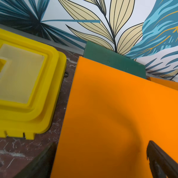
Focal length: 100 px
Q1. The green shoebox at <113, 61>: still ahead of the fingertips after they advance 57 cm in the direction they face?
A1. no

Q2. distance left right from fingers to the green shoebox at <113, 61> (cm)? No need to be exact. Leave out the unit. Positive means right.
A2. 4

